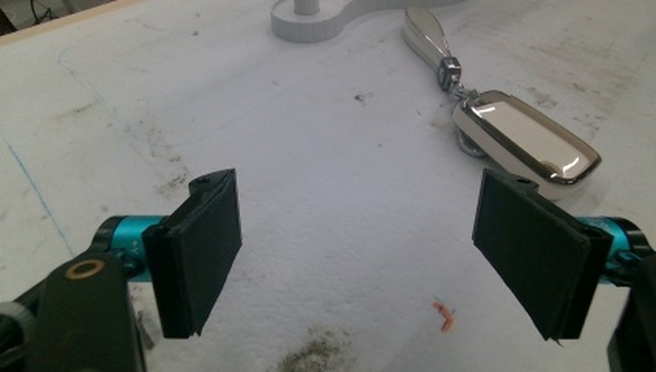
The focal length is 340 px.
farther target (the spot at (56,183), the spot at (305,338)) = spot at (56,183)
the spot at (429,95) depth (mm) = 217
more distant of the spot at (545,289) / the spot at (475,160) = spot at (475,160)
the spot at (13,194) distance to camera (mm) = 170
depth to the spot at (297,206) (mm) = 163
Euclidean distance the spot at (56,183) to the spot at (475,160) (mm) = 222
